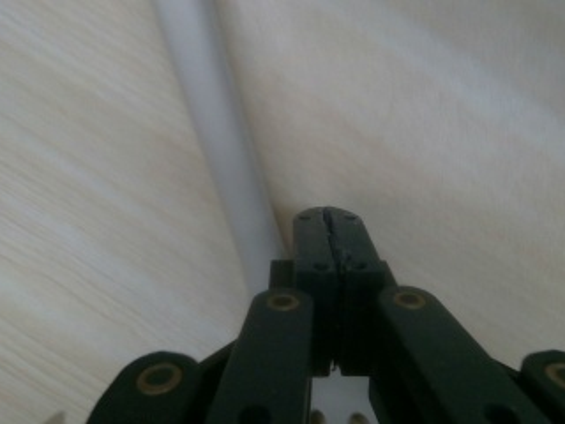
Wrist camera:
Query: What margin of depth does pixel (182, 340) have over pixel (424, 94) in metres? Digits only.
Result: 0.021
Query: please estimate depth for pixel (380, 230)
Give it in metres. Digits only.
Result: 0.128
Query: Estimate the distance that separates pixel (380, 230) and pixel (320, 182). Give it in metres. Digits only.
Result: 0.026
Query: Is pixel (62, 159) less than 0.3 m from the camera?
Result: Yes
Query: Along the viewing direction, how far away is pixel (537, 138) in metres? Digits only.
Result: 0.119
Query: If I'm looking through this camera, how far away is pixel (320, 182) in metres? Digits only.
Result: 0.128
Query: Guess how far pixel (325, 119) is from the lens. Give it in metres. Digits only.
Result: 0.124
Query: How much is the distance from pixel (424, 94) to pixel (62, 159) in metres? Digits only.
Result: 0.124
